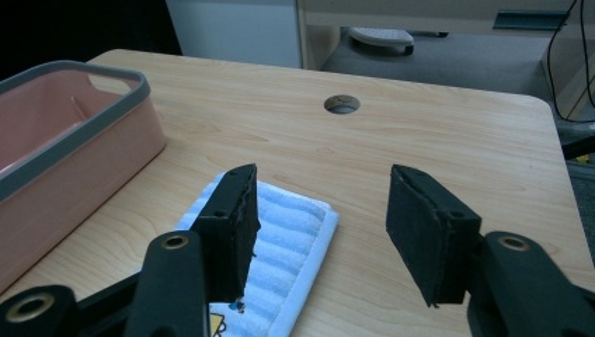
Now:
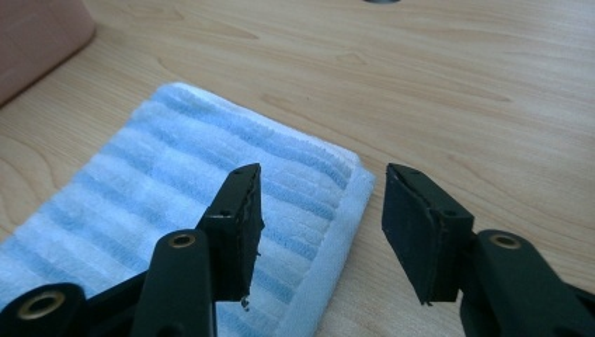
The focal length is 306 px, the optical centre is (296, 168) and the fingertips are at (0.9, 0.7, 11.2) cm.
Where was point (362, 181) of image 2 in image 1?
[332, 217]
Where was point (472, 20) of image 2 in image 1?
[397, 121]
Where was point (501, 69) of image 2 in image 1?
[414, 150]
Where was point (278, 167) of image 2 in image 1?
[287, 212]
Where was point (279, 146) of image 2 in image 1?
[287, 202]
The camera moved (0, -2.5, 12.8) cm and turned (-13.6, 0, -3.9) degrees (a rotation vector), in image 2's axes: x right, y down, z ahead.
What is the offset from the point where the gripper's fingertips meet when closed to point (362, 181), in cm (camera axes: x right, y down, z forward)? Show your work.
Same point in image 1: (332, 217)
Lens distortion: small
Without the rotation = (332, 217) rotated by (13.6, 0, 3.9) degrees = (331, 146)
Shift in y = 146 - 181 = -35 px
Pixels from centre = 146 - 168 = -22 px
Depth = (focal length * move down - pixels from centre * move ahead) / shift = (306 * (-2.5) - (-22) * 12.8) / (-35) = (-765 - (-281.6)) / (-35) = -483.4 / (-35) = 13.8 cm
Right of the camera = (x - centre x) * depth / focal length = (362 - 296) * 13.8 / 306 = 3.0 cm
Down from the camera = (y - centre y) * depth / focal length = (181 - 168) * 13.8 / 306 = 0.6 cm
From the fingertips = (right, down, depth) - fingertips = (3.0, 0.6, 13.8) - (0.9, 0.7, 11.2) = (2.1, -0.1, 2.6) cm
Would closing now pinch that exact spot? no
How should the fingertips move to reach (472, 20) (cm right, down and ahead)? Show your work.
Same point in image 1: (397, 121)
Lens distortion: small
Without the rotation = (397, 121) rotated by (13.6, 0, 3.9) degrees = (409, 50)
Shift in x = 409 - 472 = -63 px
Pixels from centre = 409 - 296 = 113 px
Depth = (focal length * move right - pixels from centre * move ahead) / shift = (306 * 0 - 113 * 12.8) / (-63) = (0 - 1446.4) / (-63) = -1446.4 / (-63) = 23.0 cm
Right of the camera = (x - centre x) * depth / focal length = (472 - 296) * 23.0 / 306 = 13.2 cm
Down from the camera = (y - centre y) * depth / focal length = (20 - 168) * 23.0 / 306 = -11.1 cm
From the fingertips = (right, down, depth) - fingertips = (13.2, -11.1, 23.0) - (0.9, 0.7, 11.2) = (12.3, -11.8, 11.8) cm
Would closing now pinch that exact spot? no
